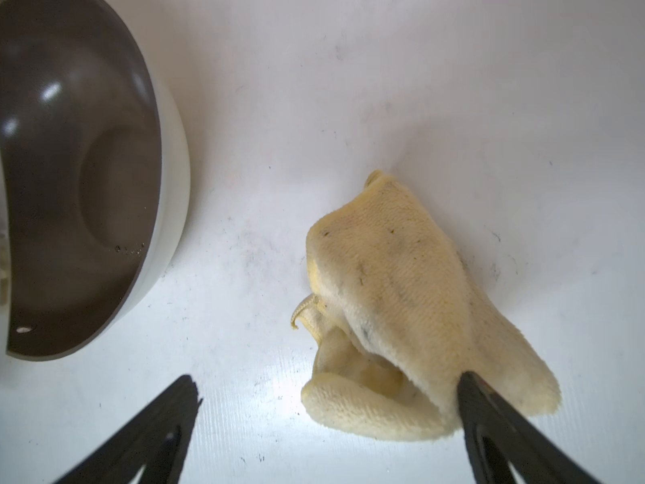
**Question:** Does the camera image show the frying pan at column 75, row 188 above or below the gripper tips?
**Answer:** In the camera image, the frying pan at column 75, row 188 is above the gripper tips.

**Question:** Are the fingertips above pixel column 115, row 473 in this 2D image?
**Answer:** Yes.

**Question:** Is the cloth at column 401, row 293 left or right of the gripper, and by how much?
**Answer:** My estimate is 3.7 centimeters right.

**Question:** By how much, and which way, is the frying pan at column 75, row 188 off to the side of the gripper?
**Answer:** About 28.9 centimeters left.

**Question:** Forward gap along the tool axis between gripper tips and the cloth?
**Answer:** Something like 3.8 centimeters.

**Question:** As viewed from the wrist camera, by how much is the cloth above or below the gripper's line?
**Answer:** 1.1 centimeters up in the wrist view.

